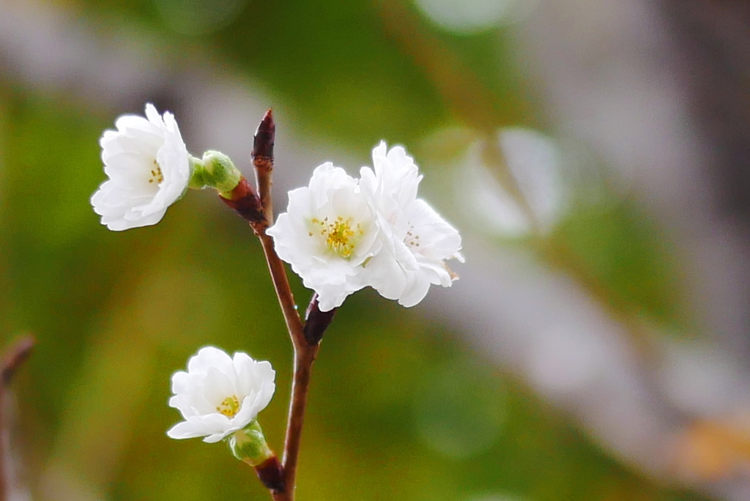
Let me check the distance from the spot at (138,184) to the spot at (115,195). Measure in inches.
0.2 inches

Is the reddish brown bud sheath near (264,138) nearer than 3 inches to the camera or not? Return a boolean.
False

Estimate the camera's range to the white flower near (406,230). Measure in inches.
6.7 inches

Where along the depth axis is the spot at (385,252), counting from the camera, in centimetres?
16.7 centimetres

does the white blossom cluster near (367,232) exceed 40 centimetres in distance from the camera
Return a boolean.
False

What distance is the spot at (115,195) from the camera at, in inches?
7.1 inches

